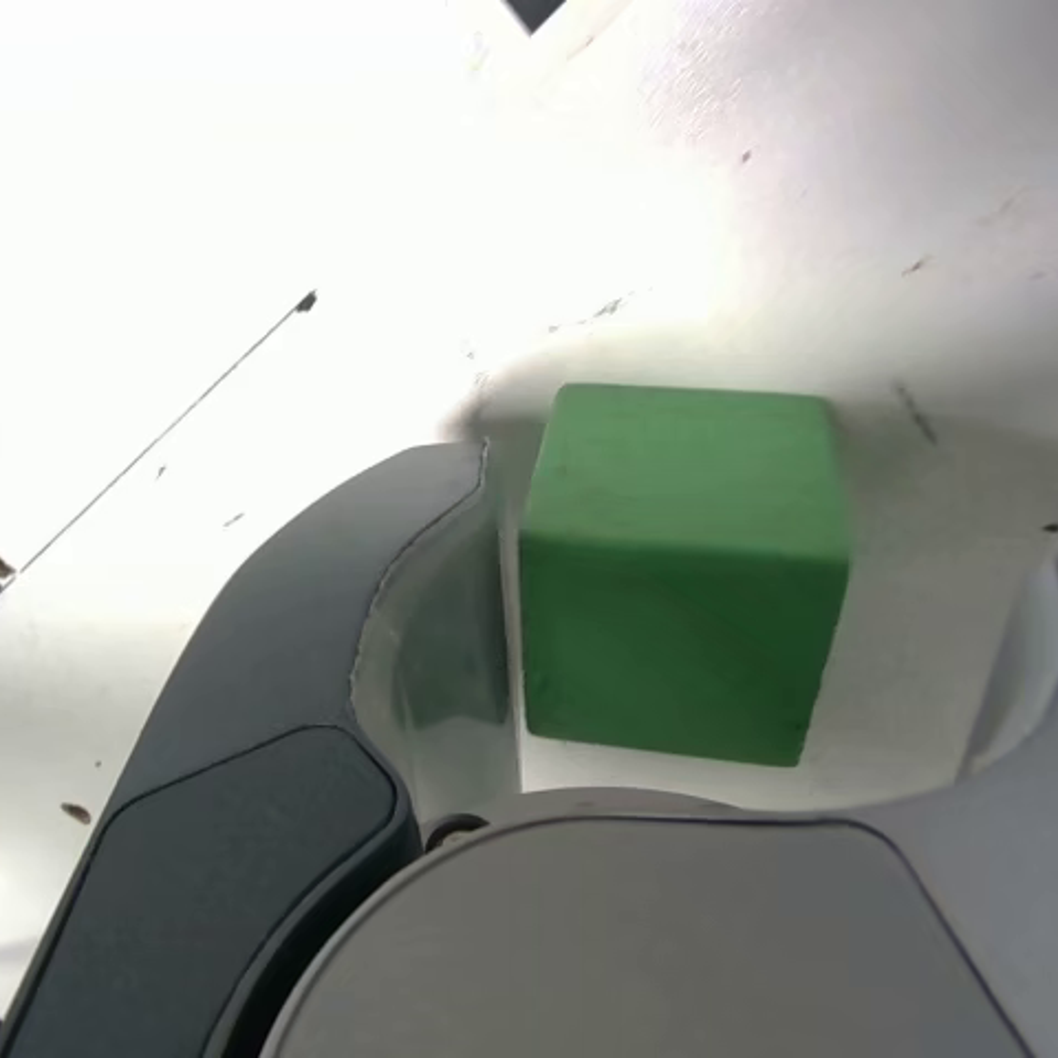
Side to side, the width of the green cube is about 3.9 cm.
